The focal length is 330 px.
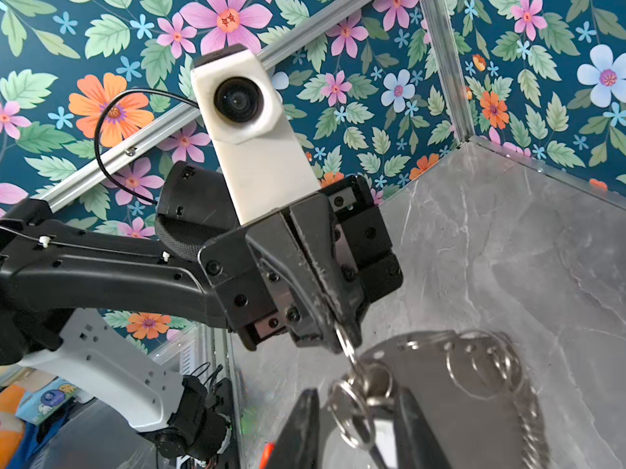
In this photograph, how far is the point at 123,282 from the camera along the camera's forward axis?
0.906 feet

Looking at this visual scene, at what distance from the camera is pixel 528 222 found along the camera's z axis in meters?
0.538

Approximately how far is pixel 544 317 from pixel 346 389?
0.462 metres

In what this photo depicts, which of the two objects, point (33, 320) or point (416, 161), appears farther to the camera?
point (416, 161)

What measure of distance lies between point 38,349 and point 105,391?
0.098 metres

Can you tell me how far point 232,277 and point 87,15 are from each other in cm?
59.0

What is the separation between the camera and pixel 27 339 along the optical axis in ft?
1.079

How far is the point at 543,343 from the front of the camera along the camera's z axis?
1.361ft

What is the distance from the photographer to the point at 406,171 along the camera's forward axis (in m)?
0.845

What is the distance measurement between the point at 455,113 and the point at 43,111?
2.721ft

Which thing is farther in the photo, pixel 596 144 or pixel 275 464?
pixel 596 144

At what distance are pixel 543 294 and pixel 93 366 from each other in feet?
1.901

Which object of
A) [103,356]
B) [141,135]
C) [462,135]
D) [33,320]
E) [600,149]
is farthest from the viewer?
[462,135]

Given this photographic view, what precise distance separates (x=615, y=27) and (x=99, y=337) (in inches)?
28.58

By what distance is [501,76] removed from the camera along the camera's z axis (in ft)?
1.972

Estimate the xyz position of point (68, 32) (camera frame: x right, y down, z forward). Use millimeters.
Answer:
(-378, -297, 553)

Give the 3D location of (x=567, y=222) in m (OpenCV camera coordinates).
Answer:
(0.425, -0.019, 0.501)

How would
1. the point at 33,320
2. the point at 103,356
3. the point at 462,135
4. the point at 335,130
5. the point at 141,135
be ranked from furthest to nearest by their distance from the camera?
1. the point at 462,135
2. the point at 335,130
3. the point at 141,135
4. the point at 103,356
5. the point at 33,320

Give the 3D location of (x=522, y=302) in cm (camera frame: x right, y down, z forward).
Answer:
(31.5, 9.5, 46.4)

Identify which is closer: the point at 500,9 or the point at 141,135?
the point at 500,9

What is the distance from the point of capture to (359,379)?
0.388ft

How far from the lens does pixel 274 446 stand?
0.076 metres

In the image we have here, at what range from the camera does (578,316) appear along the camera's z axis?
16.21 inches
